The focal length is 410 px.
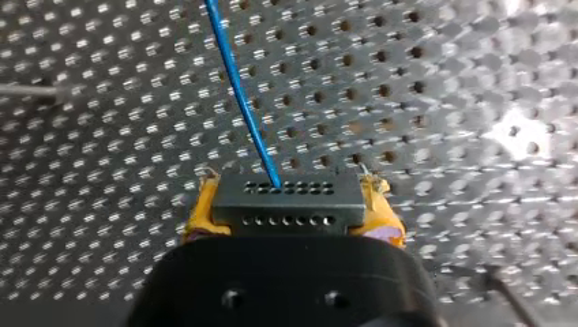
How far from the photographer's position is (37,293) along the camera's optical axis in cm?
32.0

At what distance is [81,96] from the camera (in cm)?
28.3

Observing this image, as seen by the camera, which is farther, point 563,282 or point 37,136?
point 37,136

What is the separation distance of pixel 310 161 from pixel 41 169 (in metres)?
0.20

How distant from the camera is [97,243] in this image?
0.990 feet

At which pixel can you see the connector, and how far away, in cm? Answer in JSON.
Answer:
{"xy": [286, 198], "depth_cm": 11.4}

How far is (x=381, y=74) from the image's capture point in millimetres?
246

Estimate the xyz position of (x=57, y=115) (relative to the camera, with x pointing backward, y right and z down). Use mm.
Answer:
(-289, -162, -37)

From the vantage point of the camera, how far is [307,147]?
261 mm

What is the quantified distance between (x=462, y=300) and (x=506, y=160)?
9.2 centimetres

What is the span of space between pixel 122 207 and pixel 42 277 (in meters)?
0.09

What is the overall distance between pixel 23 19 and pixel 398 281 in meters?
0.31

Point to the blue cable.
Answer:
(241,101)

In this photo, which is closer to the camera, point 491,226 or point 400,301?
point 400,301

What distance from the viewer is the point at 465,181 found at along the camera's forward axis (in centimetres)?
24.7

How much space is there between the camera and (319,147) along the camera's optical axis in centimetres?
26.0

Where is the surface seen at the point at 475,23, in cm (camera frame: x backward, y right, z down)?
(-23.4, 10.7, -8.2)

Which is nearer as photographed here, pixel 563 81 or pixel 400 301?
pixel 400 301

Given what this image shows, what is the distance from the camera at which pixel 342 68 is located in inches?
9.82
